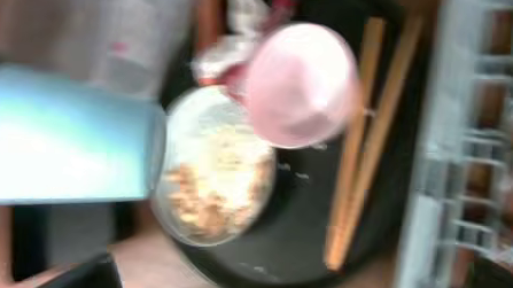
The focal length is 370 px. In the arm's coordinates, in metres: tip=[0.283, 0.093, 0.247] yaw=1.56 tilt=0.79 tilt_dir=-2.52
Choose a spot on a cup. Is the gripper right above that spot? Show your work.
Cup: pixel (54, 133)
Spot straight below the gripper: (420, 236)
Error right in the image ≈ -0.171 m
Error up in the image ≈ 0.056 m
Image right, in the arm's axes = (cos(yaw), sin(yaw)) = (cos(1.56), sin(1.56)) = (0.011, 1.000)
Image up, in the arm's axes = (-sin(yaw), cos(yaw)) = (-1.000, 0.011)
Move = error right × image right + error up × image up = -0.171 × (0.011, 1.000) + 0.056 × (-1.000, 0.011) = (-0.058, -0.170) m
Goal = tip + move = (0.283, 0.093) + (-0.058, -0.170) = (0.225, -0.077) m
Distance to move = √((-0.058)² + (-0.170)²) = 0.180 m
Lined up (within 0.02 m)? 0.180 ≥ 0.02, so no
